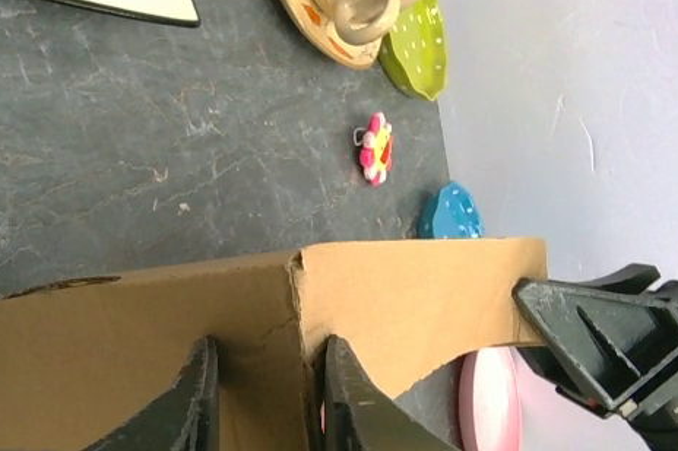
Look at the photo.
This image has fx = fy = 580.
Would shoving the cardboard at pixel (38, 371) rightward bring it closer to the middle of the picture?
Yes
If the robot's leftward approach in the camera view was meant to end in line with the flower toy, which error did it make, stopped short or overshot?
Overshot
